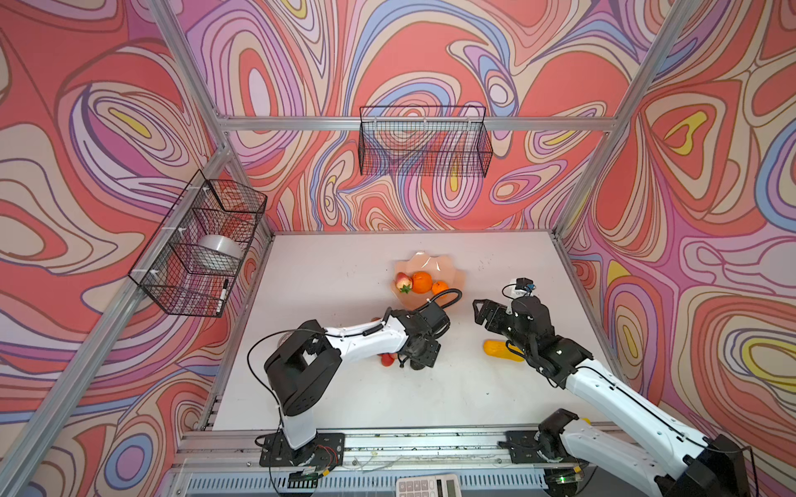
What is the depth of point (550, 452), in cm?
66.3
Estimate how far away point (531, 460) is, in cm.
73.2
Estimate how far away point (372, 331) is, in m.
0.556
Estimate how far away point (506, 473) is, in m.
0.719
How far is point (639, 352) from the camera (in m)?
0.856
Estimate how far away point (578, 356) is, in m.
0.559
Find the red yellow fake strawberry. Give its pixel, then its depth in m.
(403, 282), 0.990 m
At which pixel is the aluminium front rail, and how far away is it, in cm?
(450, 449), 76.0 cm
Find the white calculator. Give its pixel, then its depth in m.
(424, 482), 0.687 m
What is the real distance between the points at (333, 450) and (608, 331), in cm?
90.8
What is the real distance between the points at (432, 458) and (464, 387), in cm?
19.5
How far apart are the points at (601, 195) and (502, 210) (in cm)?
33.1
